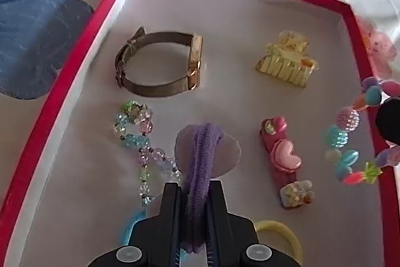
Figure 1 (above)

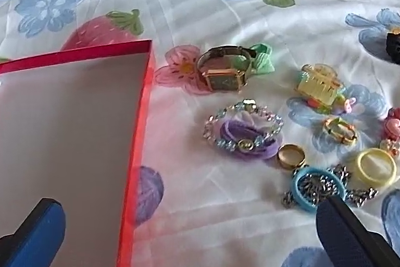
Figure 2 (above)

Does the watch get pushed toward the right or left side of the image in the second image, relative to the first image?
Right.
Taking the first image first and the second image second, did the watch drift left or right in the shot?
Right.
